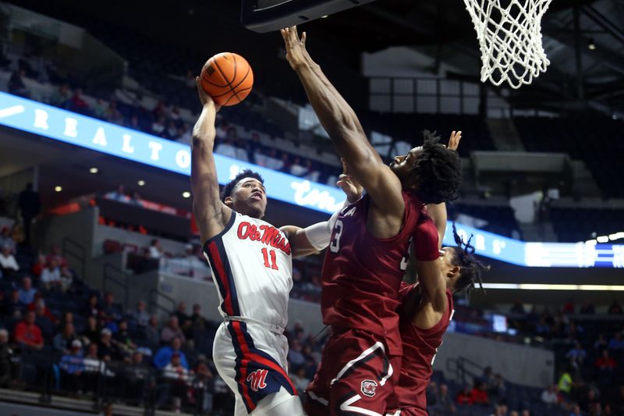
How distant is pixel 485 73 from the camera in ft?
21.8

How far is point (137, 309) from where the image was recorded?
1639cm

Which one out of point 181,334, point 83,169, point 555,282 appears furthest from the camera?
point 555,282

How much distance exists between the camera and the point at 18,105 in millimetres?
14633

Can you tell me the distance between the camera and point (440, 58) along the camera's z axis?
93.8ft

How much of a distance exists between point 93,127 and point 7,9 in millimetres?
6706

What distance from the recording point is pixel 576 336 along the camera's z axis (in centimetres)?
2198

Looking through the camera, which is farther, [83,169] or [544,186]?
[544,186]

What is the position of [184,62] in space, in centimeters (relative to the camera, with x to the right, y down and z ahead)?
(-322, -366, 2347)

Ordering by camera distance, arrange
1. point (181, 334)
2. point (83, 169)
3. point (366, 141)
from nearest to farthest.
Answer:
point (366, 141) < point (181, 334) < point (83, 169)

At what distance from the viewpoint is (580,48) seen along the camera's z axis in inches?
974

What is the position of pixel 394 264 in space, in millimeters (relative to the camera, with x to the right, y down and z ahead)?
(366, 250, 4137)

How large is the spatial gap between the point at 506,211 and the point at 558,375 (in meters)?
5.45

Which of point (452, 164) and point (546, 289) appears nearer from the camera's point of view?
point (452, 164)

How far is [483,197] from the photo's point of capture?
25531mm

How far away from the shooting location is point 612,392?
63.7 ft

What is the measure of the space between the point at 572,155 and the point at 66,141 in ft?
52.1

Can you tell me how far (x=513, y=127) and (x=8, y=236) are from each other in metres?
16.4

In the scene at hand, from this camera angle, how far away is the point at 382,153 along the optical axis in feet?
80.2

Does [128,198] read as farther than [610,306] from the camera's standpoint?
No

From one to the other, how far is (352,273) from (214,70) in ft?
4.42

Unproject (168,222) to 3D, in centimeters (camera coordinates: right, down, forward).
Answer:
(-322, 31, 2081)

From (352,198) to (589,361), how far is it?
1762 centimetres
